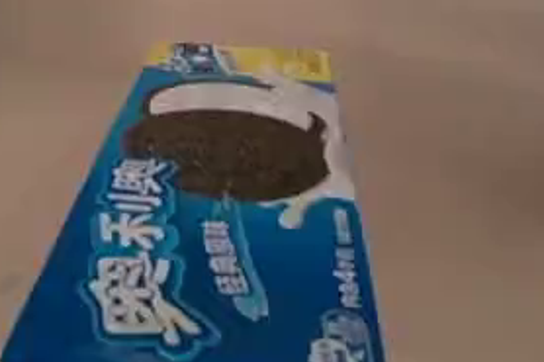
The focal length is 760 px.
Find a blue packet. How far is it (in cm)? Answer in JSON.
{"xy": [194, 359], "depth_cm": 11.4}
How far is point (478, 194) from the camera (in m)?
0.426
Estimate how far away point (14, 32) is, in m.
0.387
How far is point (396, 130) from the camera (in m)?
0.411
